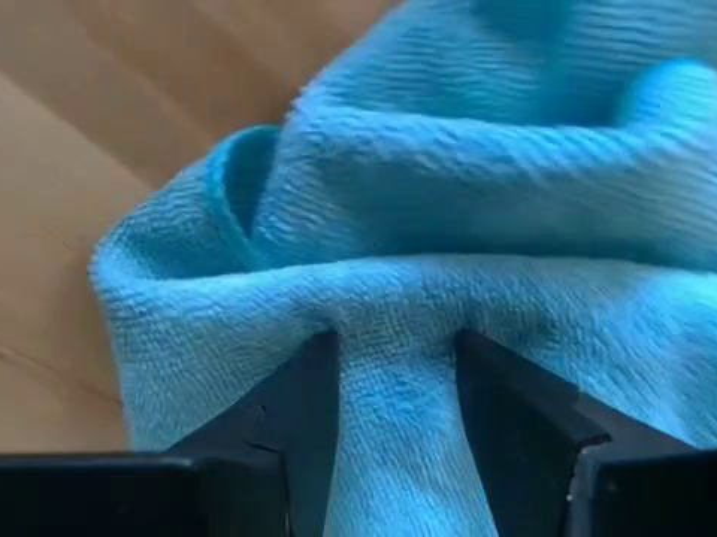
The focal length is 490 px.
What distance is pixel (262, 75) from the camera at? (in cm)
~10.2 cm.
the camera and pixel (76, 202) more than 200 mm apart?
No.
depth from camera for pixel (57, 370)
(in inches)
~4.7 in.
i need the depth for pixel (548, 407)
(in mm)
~69 mm.
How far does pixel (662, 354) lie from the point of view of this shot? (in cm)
~10.1 cm.
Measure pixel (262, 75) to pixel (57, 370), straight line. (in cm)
~8.7 cm.
